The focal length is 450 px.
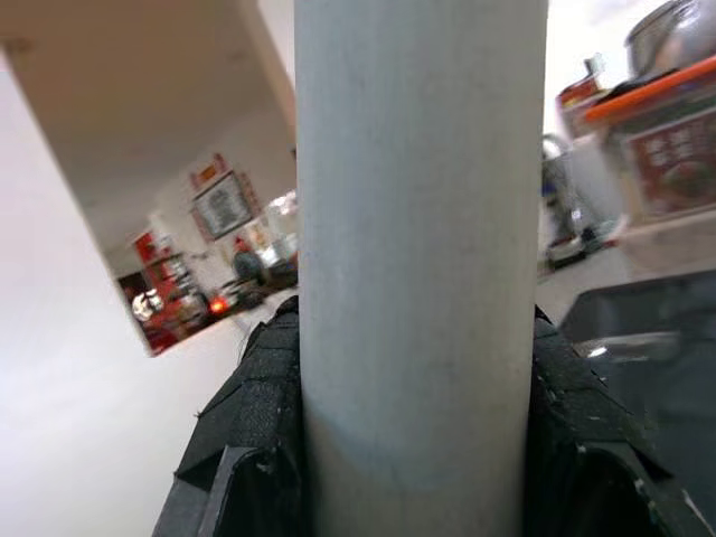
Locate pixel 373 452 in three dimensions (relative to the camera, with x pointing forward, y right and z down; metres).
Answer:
(0.059, 0.002, 0.025)

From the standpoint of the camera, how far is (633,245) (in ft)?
3.178

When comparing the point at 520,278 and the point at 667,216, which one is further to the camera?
the point at 667,216

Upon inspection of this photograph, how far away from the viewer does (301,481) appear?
2.46 inches

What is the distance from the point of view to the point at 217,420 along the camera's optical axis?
0.061 meters

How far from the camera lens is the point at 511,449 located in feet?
0.207

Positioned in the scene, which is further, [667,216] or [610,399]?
[667,216]

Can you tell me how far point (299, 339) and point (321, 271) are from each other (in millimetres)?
18

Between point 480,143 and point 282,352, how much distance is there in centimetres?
4.3

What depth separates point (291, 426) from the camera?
0.061m

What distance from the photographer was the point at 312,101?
0.198 feet

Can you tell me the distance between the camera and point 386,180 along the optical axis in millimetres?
55

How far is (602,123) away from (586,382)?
1.077 metres

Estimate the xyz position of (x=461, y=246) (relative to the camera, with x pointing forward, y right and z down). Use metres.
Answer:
(0.056, 0.013, -0.002)

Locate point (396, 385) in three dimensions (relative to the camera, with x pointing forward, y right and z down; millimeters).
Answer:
(57, 5, 16)

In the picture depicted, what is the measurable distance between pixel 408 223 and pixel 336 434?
0.030 m

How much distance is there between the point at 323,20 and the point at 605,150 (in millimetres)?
1099

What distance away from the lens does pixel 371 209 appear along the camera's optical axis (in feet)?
0.184

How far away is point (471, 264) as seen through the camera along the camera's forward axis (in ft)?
0.185

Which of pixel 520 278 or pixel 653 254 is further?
pixel 653 254

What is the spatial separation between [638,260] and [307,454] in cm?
108.9
